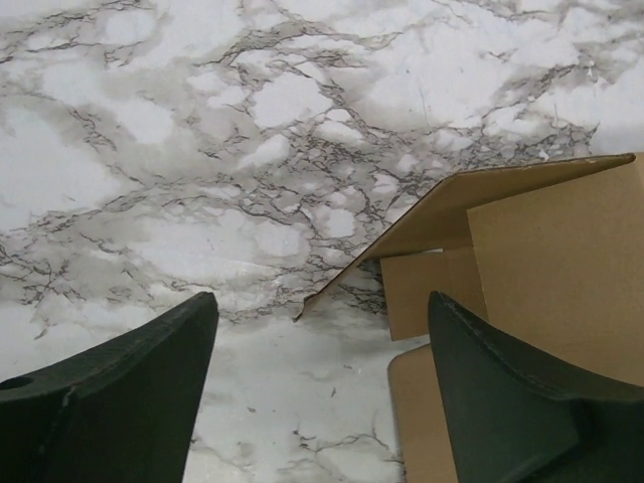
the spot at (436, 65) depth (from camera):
13 inches.
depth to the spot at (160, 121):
12 inches.
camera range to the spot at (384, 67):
13 inches.
